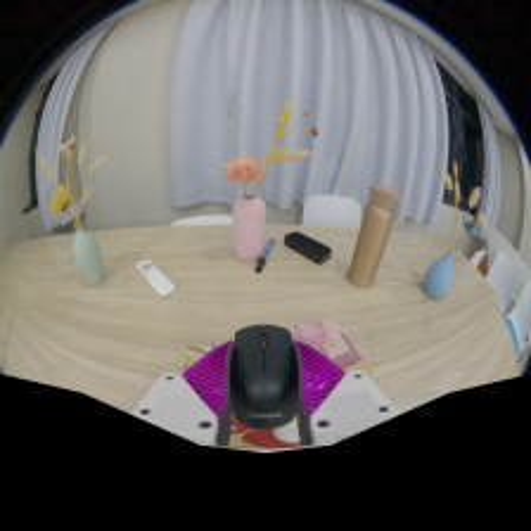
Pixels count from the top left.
In this image, the depth of the black computer mouse is roughly 116 millimetres.
Edge to edge, the pink vase spans 64 millimetres.
